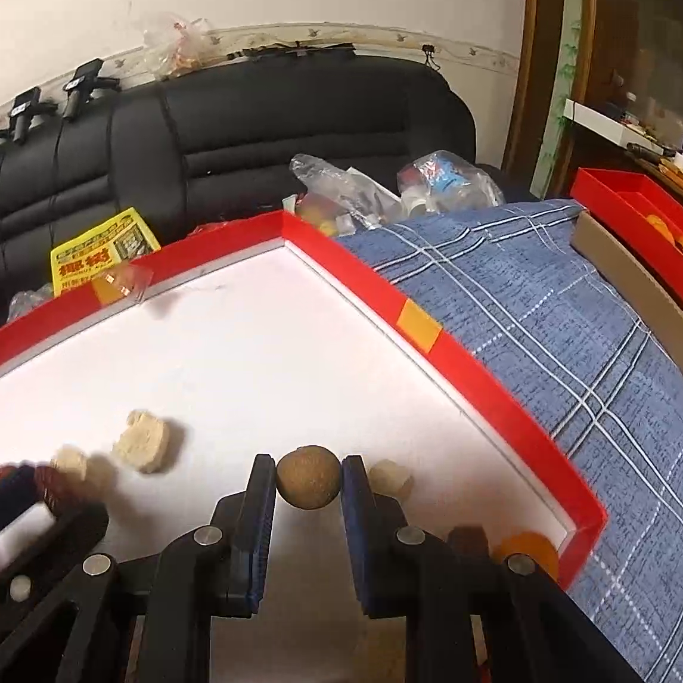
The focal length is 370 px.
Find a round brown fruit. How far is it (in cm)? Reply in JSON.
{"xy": [309, 484], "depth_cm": 10.7}
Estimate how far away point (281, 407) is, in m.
0.17
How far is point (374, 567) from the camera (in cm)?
7.1
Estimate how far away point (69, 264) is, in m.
0.64
